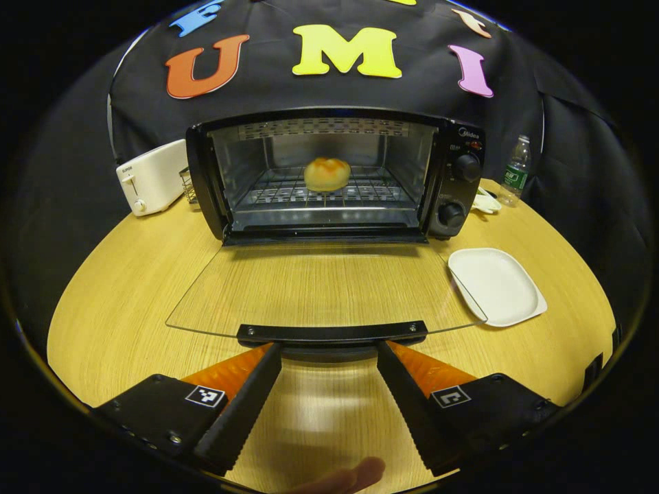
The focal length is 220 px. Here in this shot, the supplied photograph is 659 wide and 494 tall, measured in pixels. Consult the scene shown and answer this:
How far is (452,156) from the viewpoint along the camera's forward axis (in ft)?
0.59

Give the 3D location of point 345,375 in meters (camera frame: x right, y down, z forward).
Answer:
(0.013, 0.117, 0.147)

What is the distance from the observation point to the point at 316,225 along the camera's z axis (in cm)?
26.8

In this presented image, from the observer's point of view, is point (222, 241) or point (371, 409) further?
point (222, 241)

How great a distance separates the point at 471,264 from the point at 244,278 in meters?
0.28

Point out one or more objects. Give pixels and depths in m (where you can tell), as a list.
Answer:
- white toaster (150, 177)
- empty white plate (495, 285): 0.204 m
- golden bun (327, 173): 0.275 m
- black electric oven (446, 178): 0.198 m
- water bottle (516, 169)
- round wooden table (124, 287)

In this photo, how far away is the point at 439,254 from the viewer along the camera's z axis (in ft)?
0.85

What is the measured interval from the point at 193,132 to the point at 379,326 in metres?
0.26

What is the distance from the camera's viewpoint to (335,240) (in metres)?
0.27

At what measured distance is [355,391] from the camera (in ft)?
0.44

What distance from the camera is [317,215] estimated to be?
27.1 centimetres

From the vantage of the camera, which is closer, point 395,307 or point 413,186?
point 395,307

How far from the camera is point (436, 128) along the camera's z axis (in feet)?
0.55

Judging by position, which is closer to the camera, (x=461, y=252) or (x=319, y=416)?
(x=319, y=416)

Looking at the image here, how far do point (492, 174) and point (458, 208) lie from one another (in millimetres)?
643

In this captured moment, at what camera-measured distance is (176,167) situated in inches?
15.80

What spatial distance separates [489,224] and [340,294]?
307mm

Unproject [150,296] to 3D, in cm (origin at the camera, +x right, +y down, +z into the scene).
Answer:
(-23.0, 7.0, 20.4)
